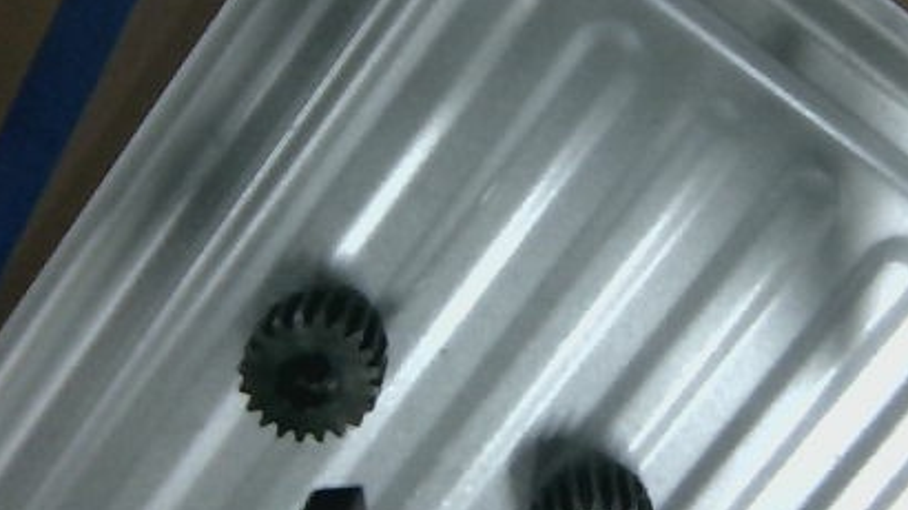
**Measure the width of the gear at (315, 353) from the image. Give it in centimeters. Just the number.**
2.1

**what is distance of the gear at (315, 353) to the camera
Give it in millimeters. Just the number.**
157

